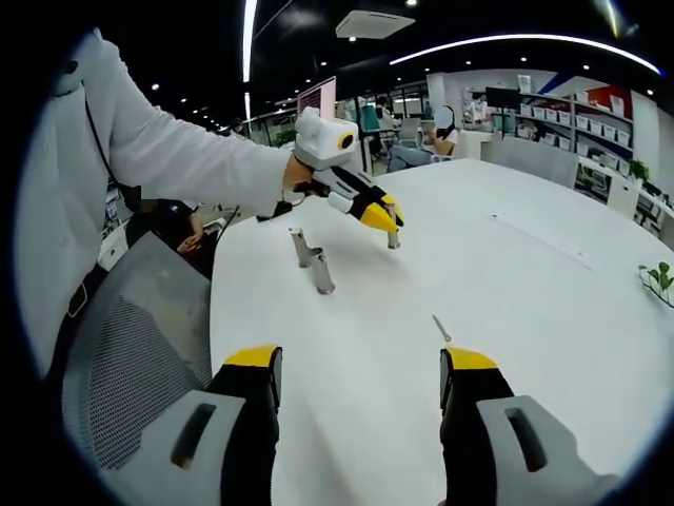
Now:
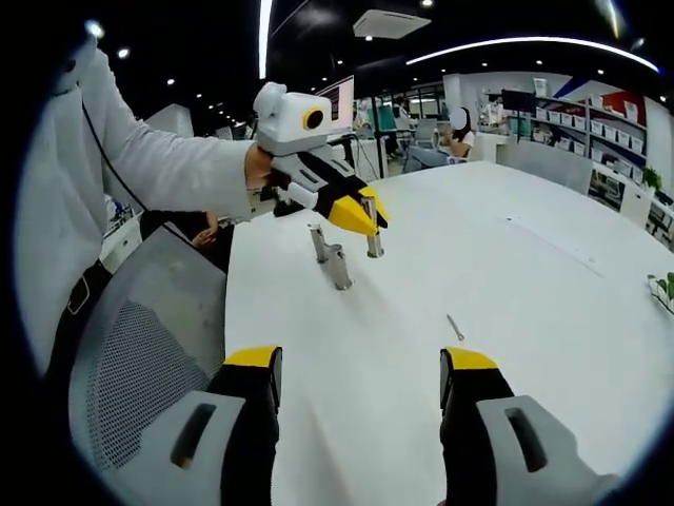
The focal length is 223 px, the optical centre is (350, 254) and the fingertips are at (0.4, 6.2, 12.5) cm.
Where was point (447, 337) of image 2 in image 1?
[435, 338]
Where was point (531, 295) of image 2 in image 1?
[522, 292]
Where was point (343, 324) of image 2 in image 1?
[333, 325]
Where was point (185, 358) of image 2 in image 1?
[178, 362]
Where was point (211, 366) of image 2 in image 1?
[200, 369]
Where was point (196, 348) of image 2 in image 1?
[186, 351]
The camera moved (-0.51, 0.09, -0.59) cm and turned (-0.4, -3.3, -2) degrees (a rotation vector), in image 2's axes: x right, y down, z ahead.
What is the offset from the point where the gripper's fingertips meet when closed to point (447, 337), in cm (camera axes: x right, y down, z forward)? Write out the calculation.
In image 1: (435, 338)
Lens distortion: too large to triangulate
Estimated depth ≈ 21.7 cm
Right of the camera ≈ 10.6 cm
Down from the camera ≈ 9.1 cm
Offset = (right, down, depth) - fingertips = (10.6, 9.1, 21.7) - (0.4, 6.2, 12.5) = (10.2, 2.9, 9.2) cm
Between the fingers? no
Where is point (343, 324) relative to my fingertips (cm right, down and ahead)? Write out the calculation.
In image 1: (333, 325)
Lens distortion: small
Corrected for the turn = (333, 325) rotated by (0.4, 3.3, 2) degrees = (343, 323)
Shift in y = 323 - 324 = -1 px, too small to triangulate
Estimated depth ≈ 26.0 cm
Right of the camera ≈ -0.8 cm
Down from the camera ≈ 8.4 cm
Offset = (right, down, depth) - fingertips = (-0.8, 8.4, 26.0) - (0.4, 6.2, 12.5) = (-1.2, 2.2, 13.5) cm
Between the fingers? no
